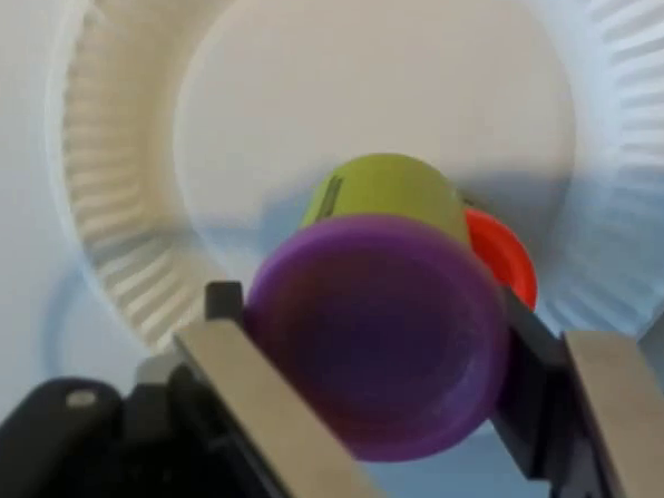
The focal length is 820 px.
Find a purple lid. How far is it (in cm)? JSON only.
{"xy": [373, 316], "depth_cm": 15.0}
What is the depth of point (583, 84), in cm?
26.4
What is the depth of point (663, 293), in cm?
26.9
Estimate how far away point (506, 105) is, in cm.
27.3
